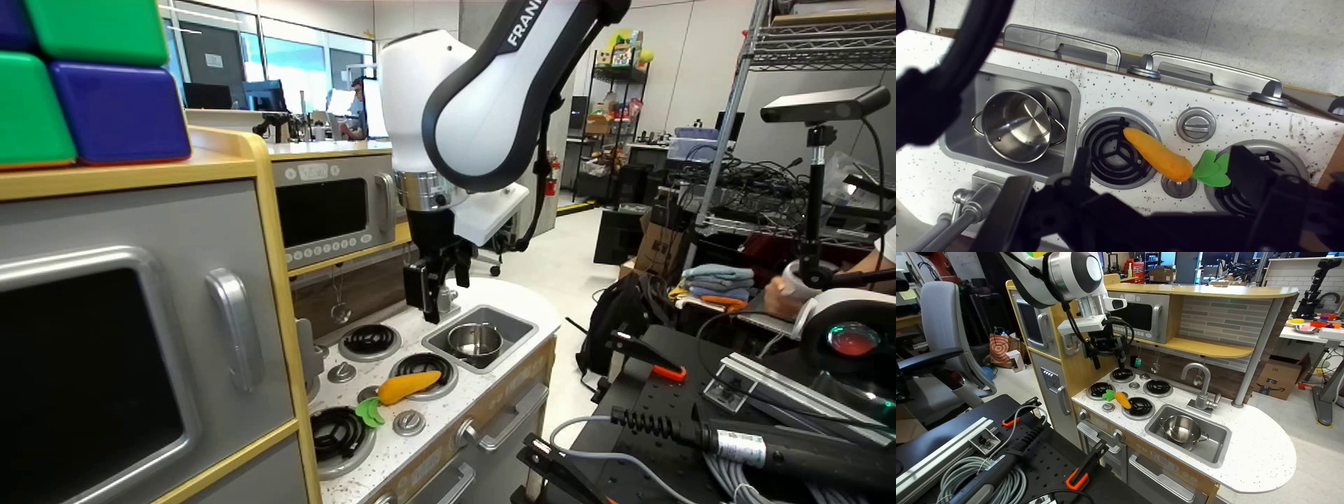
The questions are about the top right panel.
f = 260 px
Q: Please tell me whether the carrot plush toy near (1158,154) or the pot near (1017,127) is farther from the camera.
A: The pot.
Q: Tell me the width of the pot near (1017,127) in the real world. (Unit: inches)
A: 4.9 in.
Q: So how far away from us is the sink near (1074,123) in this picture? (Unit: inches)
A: 16.0 in.
